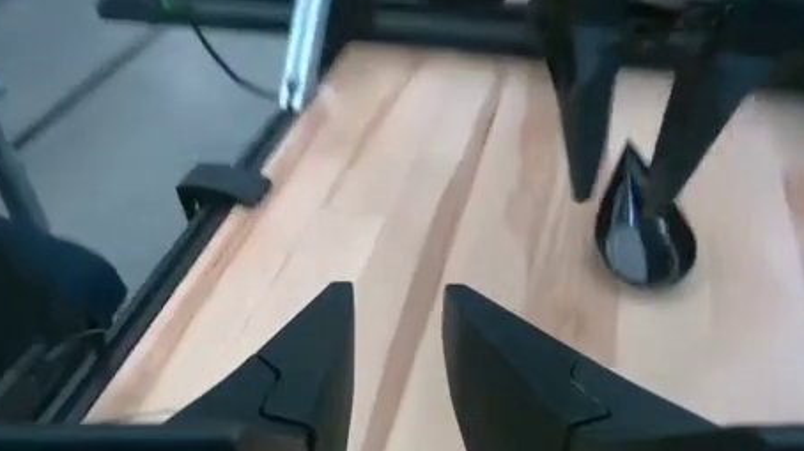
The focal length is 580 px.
(1) From the tips of the fingers, how far forward along the approach axis is the teardrop plate located at (643, 237)?
(1) 19.1 cm (2) 10.1 cm
Solution: (1)
(2) The teardrop plate located at (643, 237) is on the left or the right of the end effector?
(1) left (2) right
Solution: (2)
